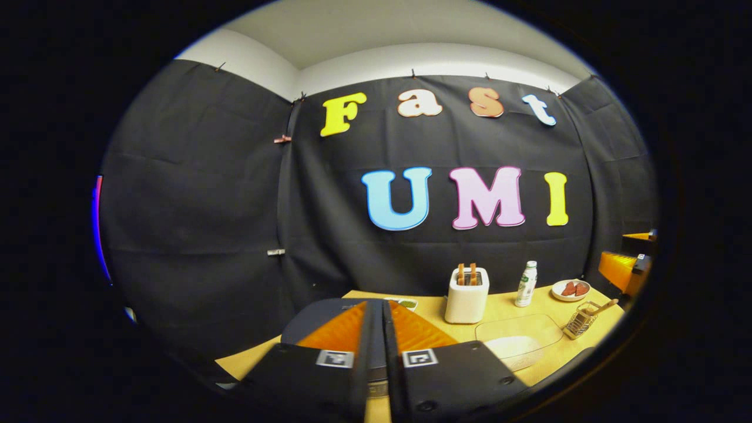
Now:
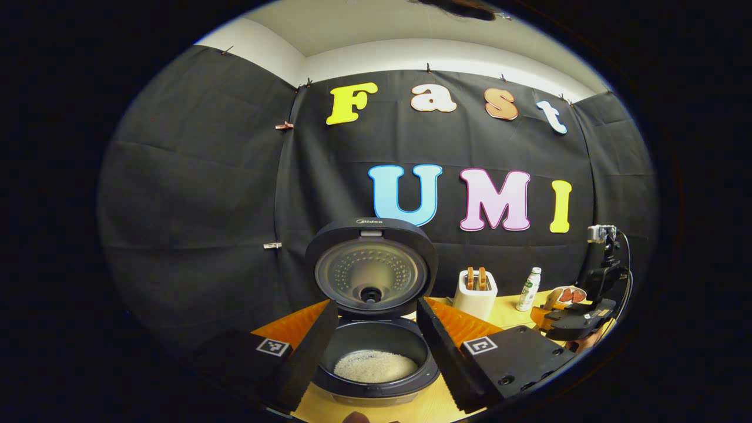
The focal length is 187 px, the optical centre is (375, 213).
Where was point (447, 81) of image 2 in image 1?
[432, 85]
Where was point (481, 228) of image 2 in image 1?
[474, 226]
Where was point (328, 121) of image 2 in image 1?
[322, 133]
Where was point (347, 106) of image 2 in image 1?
[339, 117]
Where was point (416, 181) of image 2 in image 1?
[407, 184]
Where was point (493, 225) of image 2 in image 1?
[487, 222]
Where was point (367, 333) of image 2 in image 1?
hidden
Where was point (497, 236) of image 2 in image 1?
[492, 233]
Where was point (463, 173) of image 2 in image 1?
[452, 172]
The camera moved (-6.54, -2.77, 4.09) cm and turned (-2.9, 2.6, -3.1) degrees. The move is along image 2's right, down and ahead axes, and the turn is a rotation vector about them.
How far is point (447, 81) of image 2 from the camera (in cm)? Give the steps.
Same point in image 1: (432, 85)
Lens distortion: too large to triangulate
Depth ≈ 77.0 cm
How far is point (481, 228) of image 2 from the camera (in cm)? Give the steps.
Same point in image 1: (474, 226)
Lens distortion: too large to triangulate
Depth ≈ 75.3 cm
